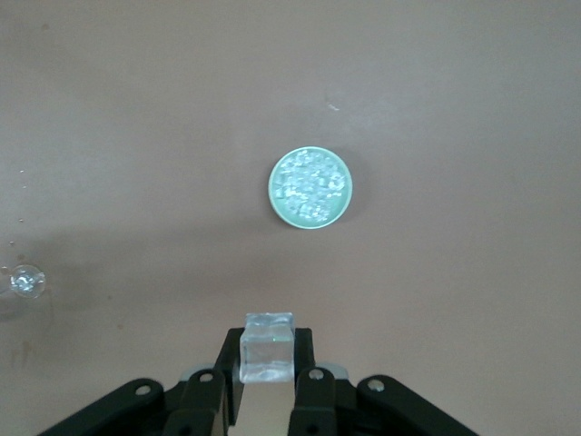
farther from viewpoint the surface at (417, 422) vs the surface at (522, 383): surface at (522, 383)
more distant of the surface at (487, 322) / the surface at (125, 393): surface at (487, 322)
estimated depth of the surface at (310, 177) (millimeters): 592
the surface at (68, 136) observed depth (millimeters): 625
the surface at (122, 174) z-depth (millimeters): 633
